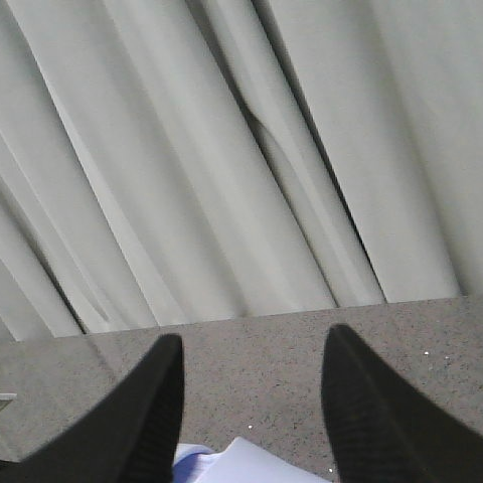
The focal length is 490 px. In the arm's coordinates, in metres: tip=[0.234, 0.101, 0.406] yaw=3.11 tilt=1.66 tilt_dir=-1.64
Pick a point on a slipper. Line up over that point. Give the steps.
Slipper: at (242, 466)
Spot straight below the gripper: below the image
Gap right in the image ≈ -0.054 m
Gap up in the image ≈ 0.106 m
Image right, in the arm's axes = (cos(yaw), sin(yaw)) = (cos(3.11), sin(3.11)) = (-1.000, 0.032)
Image up, in the arm's axes = (-sin(yaw), cos(yaw)) = (-0.032, -1.000)
Move = gap right * image right + gap up * image up = -0.054 * (-1.000, 0.032) + 0.106 * (-0.032, -1.000) = (0.051, -0.108) m
Target = tip + move = (0.234, 0.101) + (0.051, -0.108) = (0.285, -0.007) m
Distance to move = sqrt(0.051^2 + (-0.108)^2) = 0.119 m
Lined up to begin with (within 0.02 m)? 0.119 >= 0.02, so no
